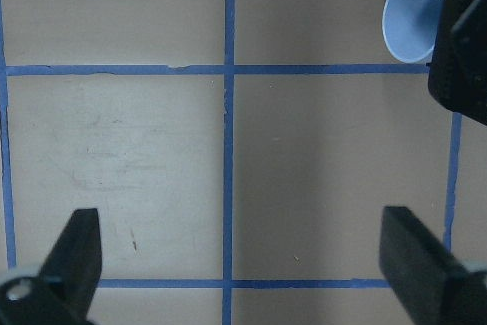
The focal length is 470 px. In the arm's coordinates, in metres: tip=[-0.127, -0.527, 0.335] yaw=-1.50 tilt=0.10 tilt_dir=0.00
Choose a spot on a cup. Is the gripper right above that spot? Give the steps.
Cup: pixel (412, 10)
Spot straight below the gripper: (222, 104)
Offset right in the image ≈ 0.171 m
Offset up in the image ≈ 0.090 m
Image right, in the arm's axes = (cos(yaw), sin(yaw)) = (cos(-1.50), sin(-1.50)) = (0.071, -0.997)
Image up, in the arm's axes = (-sin(yaw), cos(yaw)) = (0.997, 0.071)
Move = offset right × image right + offset up × image up = 0.171 × (0.071, -0.997) + 0.090 × (0.997, 0.071) = (0.102, -0.164) m
Target = tip + move = (-0.127, -0.527) + (0.102, -0.164) = (-0.025, -0.691) m
Distance to move = √(0.102² + (-0.164)²) = 0.193 m
Lined up (within 0.02 m)? 0.193 ≥ 0.02, so no
